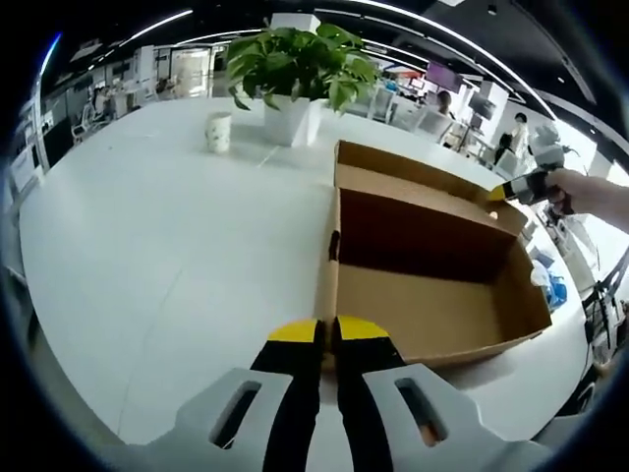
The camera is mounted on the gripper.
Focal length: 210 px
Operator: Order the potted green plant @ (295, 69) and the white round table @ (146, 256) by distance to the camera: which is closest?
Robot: the white round table
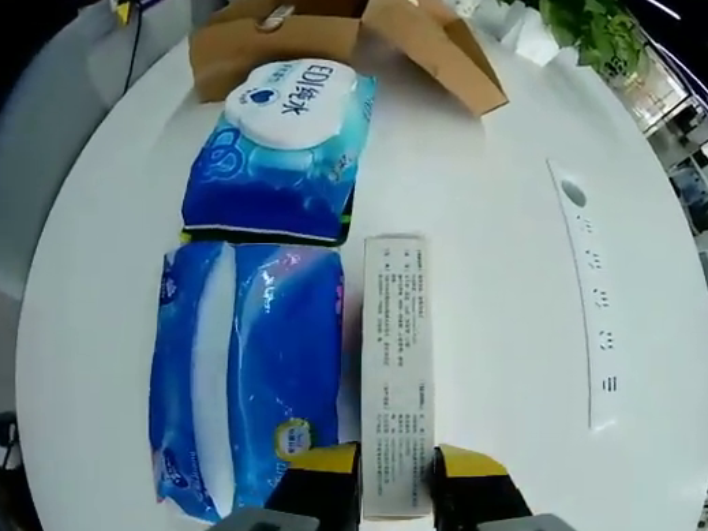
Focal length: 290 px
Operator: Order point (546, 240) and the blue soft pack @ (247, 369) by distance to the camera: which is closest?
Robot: the blue soft pack @ (247, 369)
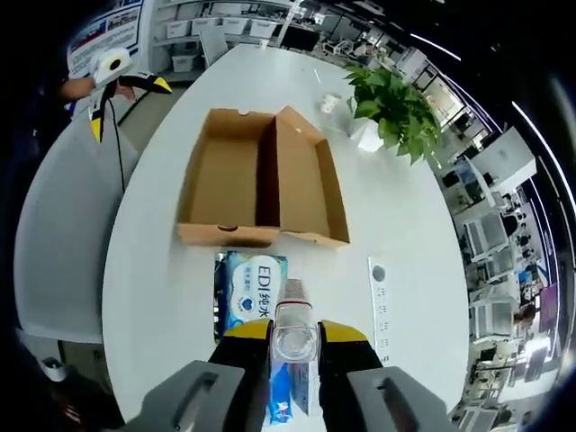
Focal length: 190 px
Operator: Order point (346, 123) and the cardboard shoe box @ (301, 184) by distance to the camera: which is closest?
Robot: the cardboard shoe box @ (301, 184)
